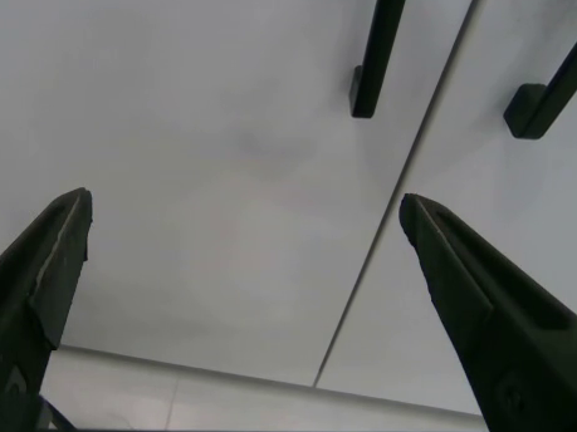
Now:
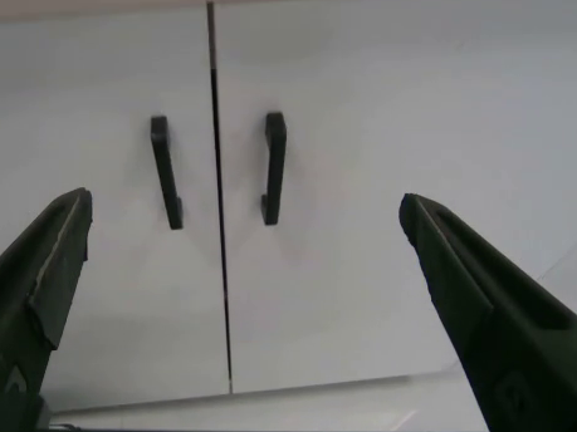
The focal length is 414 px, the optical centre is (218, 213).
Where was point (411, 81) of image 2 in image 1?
out of view
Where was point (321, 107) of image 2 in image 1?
out of view
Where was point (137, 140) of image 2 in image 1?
out of view
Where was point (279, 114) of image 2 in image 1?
out of view
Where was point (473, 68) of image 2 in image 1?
out of view
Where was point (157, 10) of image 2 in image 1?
out of view
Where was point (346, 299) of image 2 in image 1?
hidden
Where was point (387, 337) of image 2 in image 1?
hidden
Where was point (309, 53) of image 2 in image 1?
out of view
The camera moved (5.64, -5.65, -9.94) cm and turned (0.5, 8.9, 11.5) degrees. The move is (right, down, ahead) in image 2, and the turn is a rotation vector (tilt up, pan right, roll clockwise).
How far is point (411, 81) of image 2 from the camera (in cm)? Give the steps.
Same point in image 1: out of view, so can't triangulate
Estimated depth: about 25.9 cm
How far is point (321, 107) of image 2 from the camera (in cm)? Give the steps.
Same point in image 1: out of view, so can't triangulate
Estimated depth: about 26.9 cm
